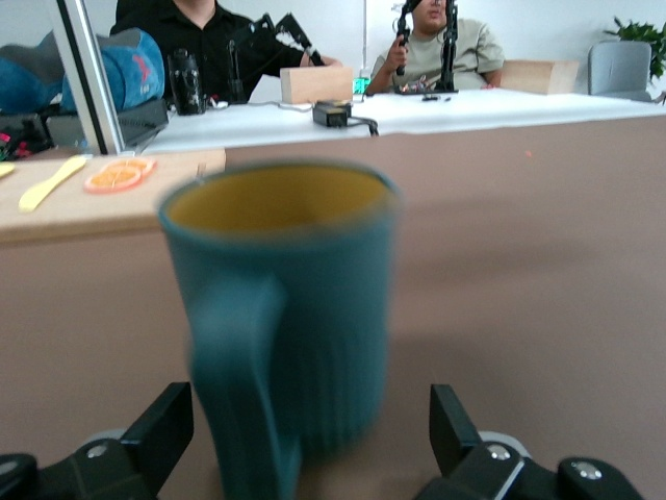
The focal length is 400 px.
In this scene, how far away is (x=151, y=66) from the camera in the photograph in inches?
30.31

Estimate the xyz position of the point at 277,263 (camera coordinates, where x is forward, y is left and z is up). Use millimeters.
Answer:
(105, 15, -2)

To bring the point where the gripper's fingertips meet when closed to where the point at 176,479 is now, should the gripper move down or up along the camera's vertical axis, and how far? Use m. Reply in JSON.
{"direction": "down", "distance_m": 0.021}

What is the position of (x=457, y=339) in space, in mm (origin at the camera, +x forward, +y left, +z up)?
(214, -64, -45)

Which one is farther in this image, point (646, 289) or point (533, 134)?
point (533, 134)

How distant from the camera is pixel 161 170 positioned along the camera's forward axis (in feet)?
1.54

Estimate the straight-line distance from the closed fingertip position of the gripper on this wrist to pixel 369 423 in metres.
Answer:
0.03

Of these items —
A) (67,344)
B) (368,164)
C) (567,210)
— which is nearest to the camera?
(67,344)

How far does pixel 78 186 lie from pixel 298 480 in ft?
1.33

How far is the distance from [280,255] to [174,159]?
0.47 meters

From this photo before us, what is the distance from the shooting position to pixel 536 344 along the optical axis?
0.685 feet

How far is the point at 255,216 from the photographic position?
0.564ft

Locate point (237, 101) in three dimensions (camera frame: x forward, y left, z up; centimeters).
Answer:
(118.8, 29.1, 45.1)

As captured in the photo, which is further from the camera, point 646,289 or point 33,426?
point 646,289

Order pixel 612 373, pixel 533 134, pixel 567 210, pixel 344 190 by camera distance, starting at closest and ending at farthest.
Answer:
pixel 344 190 → pixel 612 373 → pixel 567 210 → pixel 533 134

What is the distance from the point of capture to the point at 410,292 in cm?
25.6

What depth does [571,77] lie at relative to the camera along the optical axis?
3.941 ft

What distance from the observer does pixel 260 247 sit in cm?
10.2

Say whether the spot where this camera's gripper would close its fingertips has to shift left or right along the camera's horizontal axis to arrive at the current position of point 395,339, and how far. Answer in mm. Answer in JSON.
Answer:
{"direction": "right", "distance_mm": 42}

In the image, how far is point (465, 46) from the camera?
1.63 meters

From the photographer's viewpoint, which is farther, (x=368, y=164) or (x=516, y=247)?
(x=368, y=164)

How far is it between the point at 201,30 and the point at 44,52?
30.66 inches

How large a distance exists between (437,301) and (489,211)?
0.17 m

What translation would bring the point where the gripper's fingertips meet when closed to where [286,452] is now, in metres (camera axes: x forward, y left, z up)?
(-0.029, 0.006, -0.004)

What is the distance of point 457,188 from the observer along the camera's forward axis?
1.431 feet

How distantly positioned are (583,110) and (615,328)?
908 mm

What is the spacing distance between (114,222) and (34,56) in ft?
1.94
